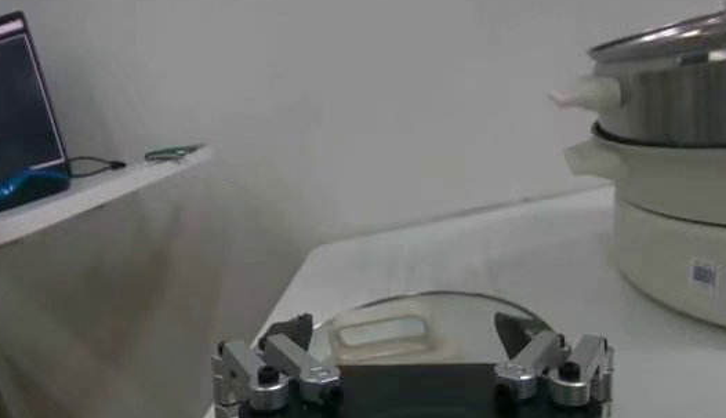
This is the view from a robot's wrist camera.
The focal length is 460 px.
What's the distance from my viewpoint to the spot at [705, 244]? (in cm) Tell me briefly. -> From the lens, the spot at [705, 244] is about 31.4 cm away.
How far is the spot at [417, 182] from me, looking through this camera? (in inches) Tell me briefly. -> The depth of the spot at [417, 182] is 29.7 in.
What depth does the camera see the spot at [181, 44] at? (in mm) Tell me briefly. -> The depth of the spot at [181, 44] is 753 mm.
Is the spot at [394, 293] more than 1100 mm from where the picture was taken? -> No.
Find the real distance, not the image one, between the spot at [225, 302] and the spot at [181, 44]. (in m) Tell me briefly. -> From the spot at [225, 302] to the spot at [181, 44] it is 0.471 m.
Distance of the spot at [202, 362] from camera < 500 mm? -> No.
